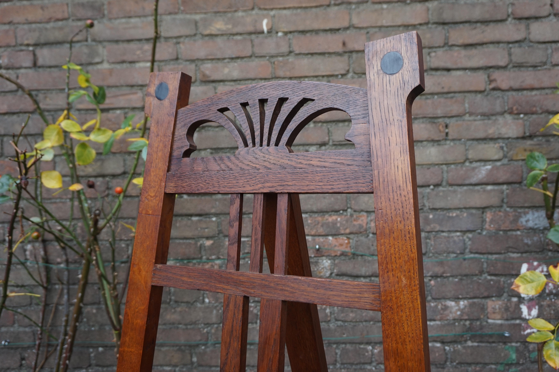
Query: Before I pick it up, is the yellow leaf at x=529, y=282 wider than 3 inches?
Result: no
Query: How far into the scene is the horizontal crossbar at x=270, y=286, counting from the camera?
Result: 26.1 inches
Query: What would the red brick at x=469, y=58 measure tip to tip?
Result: 7.9 inches
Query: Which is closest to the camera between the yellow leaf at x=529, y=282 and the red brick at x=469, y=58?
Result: the yellow leaf
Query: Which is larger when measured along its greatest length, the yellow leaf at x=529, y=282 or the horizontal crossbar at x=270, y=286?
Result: the horizontal crossbar
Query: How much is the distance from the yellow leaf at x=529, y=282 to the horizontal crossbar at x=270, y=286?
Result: 20.5 inches
